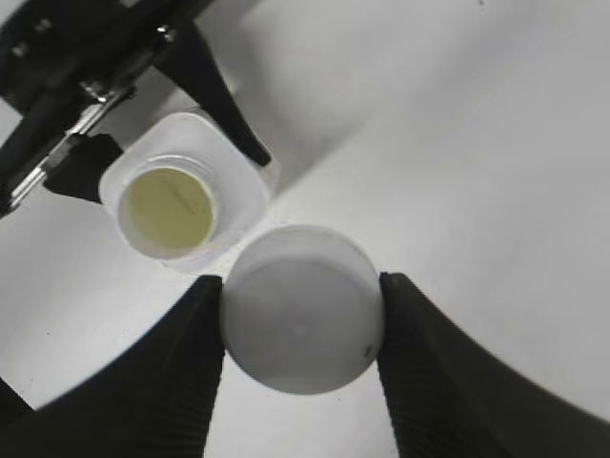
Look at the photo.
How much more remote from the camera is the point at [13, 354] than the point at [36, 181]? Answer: 8.2cm.
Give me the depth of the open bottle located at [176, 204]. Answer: 16.3cm.
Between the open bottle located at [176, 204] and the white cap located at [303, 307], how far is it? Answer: 7.5cm.
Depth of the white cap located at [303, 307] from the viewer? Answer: 10.8cm.
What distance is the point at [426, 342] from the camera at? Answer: 8.5cm.
